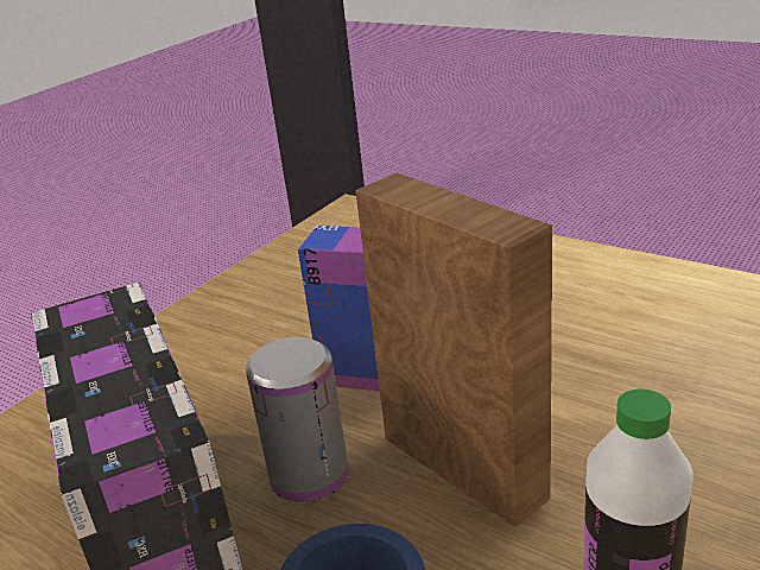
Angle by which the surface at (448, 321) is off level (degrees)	90
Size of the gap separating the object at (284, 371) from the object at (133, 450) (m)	0.05
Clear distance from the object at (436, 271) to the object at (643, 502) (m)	0.06
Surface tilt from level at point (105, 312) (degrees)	0
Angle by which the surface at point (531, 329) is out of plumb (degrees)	0
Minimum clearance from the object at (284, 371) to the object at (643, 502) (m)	0.20
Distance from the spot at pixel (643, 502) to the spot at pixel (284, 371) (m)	0.27
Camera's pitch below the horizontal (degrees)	30
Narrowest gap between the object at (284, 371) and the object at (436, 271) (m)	0.04
